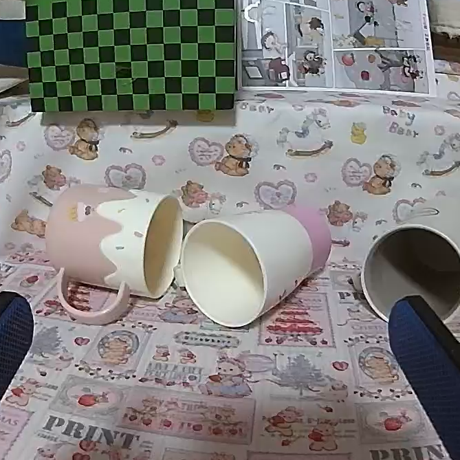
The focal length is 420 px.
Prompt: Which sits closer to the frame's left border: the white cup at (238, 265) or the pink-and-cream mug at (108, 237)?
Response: the pink-and-cream mug

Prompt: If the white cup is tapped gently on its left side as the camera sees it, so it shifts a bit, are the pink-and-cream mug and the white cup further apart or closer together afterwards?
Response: further apart

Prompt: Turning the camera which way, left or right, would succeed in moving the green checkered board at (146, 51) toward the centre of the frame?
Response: left

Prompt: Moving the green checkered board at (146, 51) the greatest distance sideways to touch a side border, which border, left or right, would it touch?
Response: right

